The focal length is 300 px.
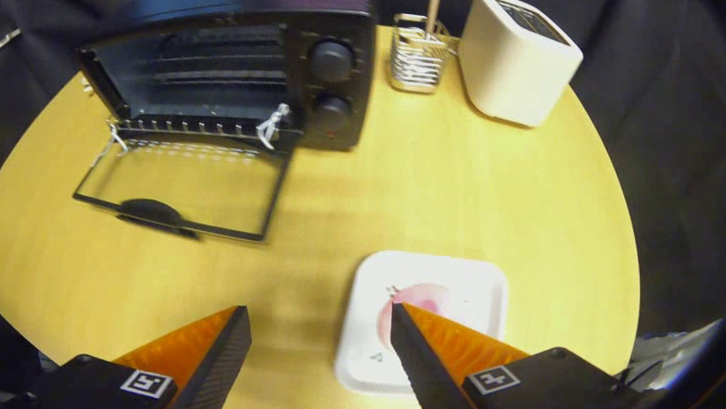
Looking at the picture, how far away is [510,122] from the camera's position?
0.406 metres

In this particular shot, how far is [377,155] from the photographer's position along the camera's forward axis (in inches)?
14.04

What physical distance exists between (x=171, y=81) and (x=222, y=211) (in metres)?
0.242

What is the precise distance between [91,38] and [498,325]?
0.542 meters

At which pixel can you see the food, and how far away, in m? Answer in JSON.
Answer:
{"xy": [420, 299], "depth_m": 0.267}

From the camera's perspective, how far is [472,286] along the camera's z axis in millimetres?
276

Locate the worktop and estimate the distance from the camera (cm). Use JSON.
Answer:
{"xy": [427, 184], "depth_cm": 33.9}

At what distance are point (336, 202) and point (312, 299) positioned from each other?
11.8cm

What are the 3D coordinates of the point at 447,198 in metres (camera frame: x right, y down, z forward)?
(0.095, -0.006, 0.331)

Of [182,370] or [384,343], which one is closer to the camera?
[182,370]

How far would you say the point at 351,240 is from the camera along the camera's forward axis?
0.298 meters

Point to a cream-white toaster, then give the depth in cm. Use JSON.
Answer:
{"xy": [520, 58], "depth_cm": 30.2}

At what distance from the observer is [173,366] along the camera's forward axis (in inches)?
3.03

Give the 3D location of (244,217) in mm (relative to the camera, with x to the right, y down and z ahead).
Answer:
(-123, 17, 299)

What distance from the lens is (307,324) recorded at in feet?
0.826

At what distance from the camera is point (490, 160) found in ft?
1.193

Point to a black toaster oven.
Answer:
(242, 58)

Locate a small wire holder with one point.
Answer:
(416, 58)

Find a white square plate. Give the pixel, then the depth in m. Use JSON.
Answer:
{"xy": [464, 286], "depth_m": 0.275}

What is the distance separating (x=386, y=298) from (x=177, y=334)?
0.641ft

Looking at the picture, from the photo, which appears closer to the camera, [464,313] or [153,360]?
[153,360]

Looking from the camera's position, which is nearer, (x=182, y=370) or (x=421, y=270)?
(x=182, y=370)

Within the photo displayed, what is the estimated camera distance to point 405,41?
1.232 ft
